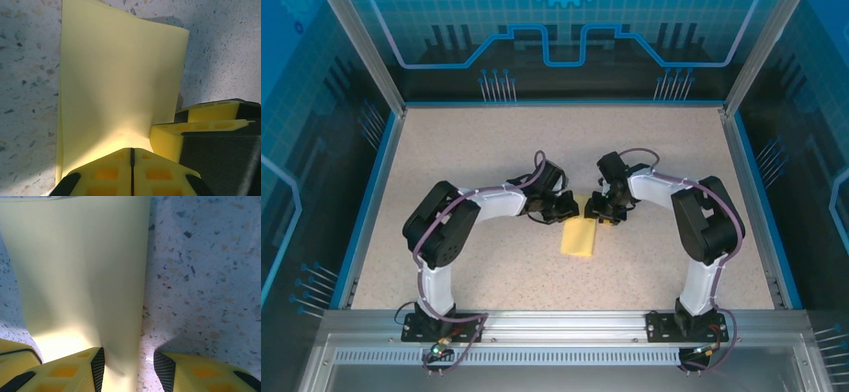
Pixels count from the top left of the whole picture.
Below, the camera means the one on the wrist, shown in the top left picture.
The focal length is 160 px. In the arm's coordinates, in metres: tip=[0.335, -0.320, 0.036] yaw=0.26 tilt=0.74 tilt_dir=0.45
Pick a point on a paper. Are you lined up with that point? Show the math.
Paper: pixel (118, 73)
Spot straight below the gripper: (110, 138)
Offset right in the picture ≈ 0.009 m
Offset up in the picture ≈ 0.044 m
Picture right, in the arm's axes = (cos(yaw), sin(yaw)) = (cos(0.26), sin(0.26)) = (0.966, 0.257)
Picture up, in the arm's axes = (-sin(yaw), cos(yaw)) = (-0.257, 0.966)
Move = offset right × picture right + offset up × picture up = 0.009 × (0.966, 0.257) + 0.044 × (-0.257, 0.966) = (-0.003, 0.045) m
Target = tip + move = (0.335, -0.320) + (-0.003, 0.045) = (0.332, -0.275) m
Distance to move = √((-0.003)² + 0.045²) = 0.045 m
Lined up (within 0.02 m)? 0.045 ≥ 0.02, so no
